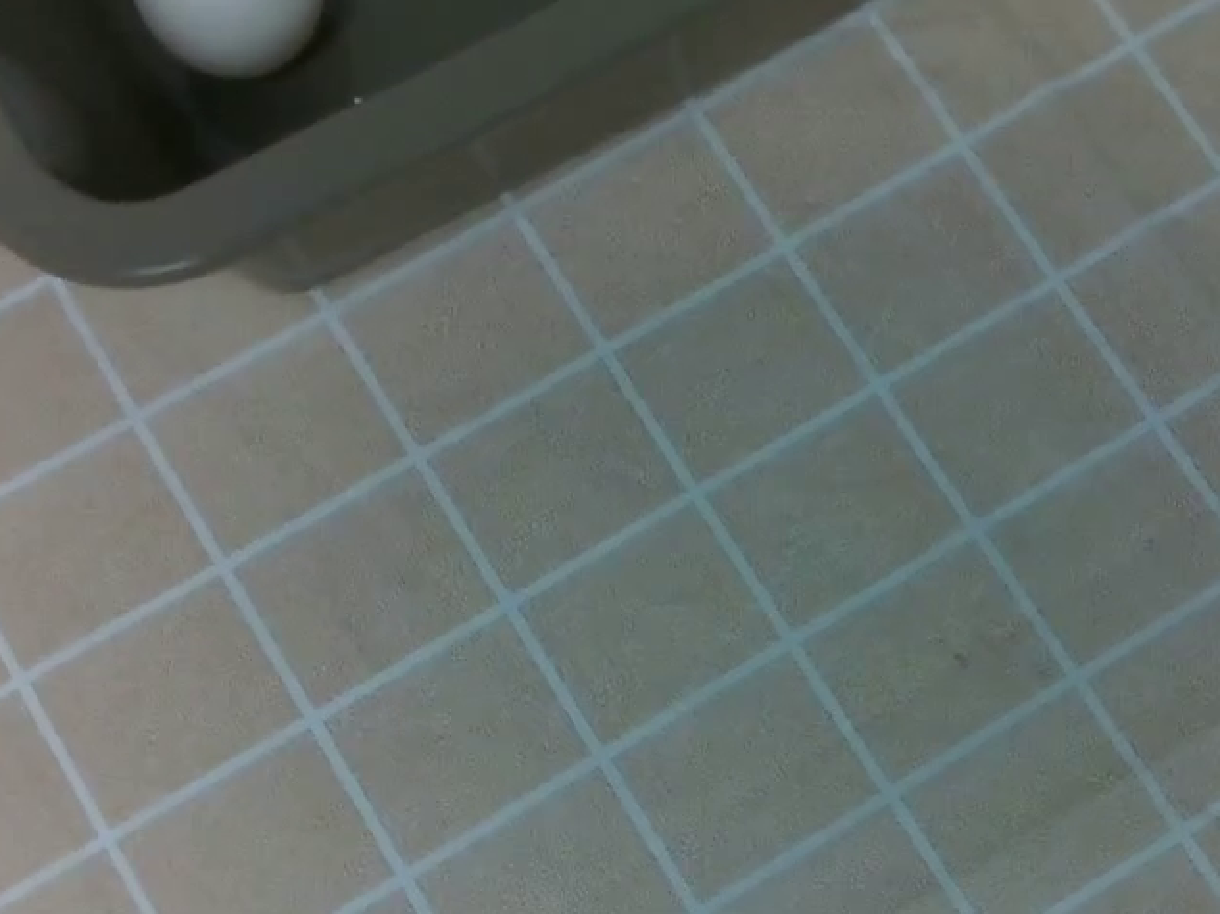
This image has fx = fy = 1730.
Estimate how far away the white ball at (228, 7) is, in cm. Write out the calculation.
Real size ~ 3.8 cm
Opposite edges: (139, 7), (319, 7)
Size in pixels = 319 - 139 = 180 px
Depth = focal length * real size / size in pixels = 1730 * 3.8 / 180 = 36.5 cm
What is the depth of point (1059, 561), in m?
0.380
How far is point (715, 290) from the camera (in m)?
0.392
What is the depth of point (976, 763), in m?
0.370
